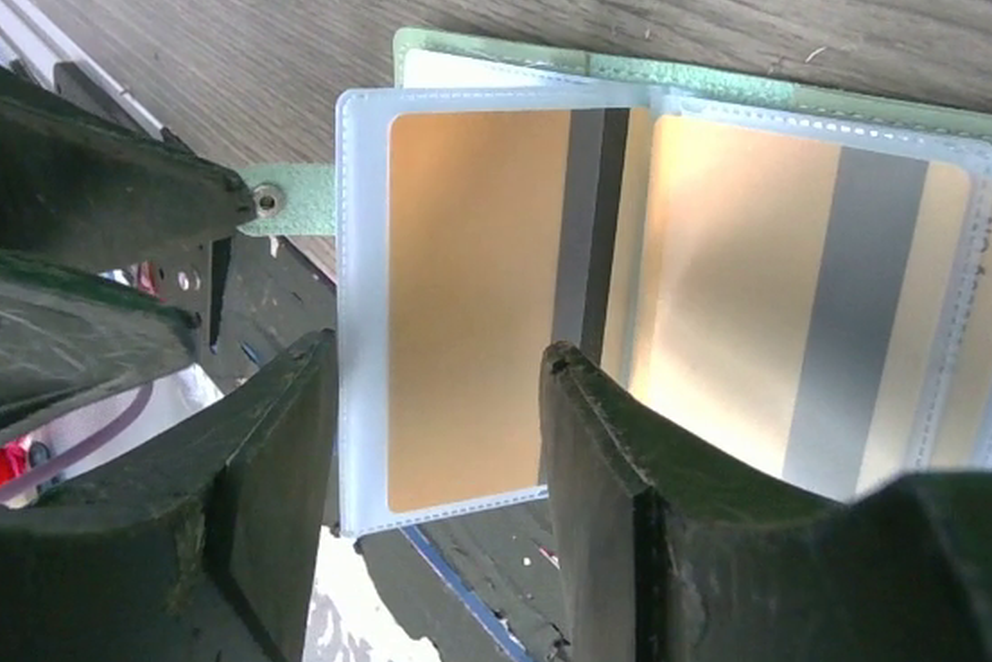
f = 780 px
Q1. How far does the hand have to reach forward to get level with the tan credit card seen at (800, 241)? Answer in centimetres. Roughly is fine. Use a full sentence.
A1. The approach-axis offset between the TCP and the tan credit card seen at (800, 241) is 1 centimetre.

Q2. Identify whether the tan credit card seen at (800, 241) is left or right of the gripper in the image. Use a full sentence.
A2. To line up with the tan credit card seen at (800, 241), the gripper must shift right.

